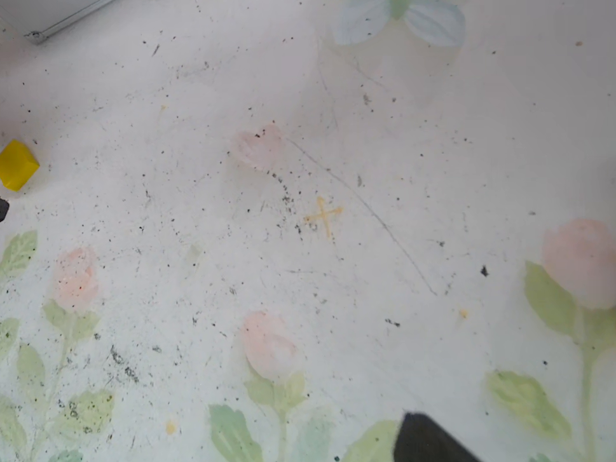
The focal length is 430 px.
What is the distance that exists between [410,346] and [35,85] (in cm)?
36.3

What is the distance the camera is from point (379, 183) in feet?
1.00

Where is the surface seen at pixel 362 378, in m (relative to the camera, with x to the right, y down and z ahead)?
(0.028, 0.084, 0.290)

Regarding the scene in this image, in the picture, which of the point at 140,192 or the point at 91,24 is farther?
the point at 91,24

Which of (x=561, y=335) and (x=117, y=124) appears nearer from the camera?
(x=561, y=335)

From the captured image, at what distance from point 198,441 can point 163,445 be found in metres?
0.03

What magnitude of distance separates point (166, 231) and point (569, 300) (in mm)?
248

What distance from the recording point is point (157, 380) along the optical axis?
29.7 cm

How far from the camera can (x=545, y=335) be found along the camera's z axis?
11.34 inches

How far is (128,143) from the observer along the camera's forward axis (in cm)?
32.2

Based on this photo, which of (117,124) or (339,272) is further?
(117,124)

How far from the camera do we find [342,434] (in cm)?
28.7

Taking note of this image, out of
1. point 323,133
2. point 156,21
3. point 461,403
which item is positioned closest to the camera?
point 461,403

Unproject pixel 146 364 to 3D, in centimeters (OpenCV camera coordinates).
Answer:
(-11.8, 9.2, 29.9)

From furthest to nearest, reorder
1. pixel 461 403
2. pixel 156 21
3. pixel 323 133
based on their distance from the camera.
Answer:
pixel 156 21 > pixel 323 133 > pixel 461 403

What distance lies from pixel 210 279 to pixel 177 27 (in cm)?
19.8

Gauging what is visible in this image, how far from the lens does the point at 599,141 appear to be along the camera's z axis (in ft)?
0.98

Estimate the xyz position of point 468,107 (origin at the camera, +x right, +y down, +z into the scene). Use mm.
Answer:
(96, -75, 307)

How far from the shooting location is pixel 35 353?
1.002 feet

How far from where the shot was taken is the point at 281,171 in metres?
0.31

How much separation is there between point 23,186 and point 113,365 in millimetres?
168

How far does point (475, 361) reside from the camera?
0.946 feet

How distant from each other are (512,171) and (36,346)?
35.5cm
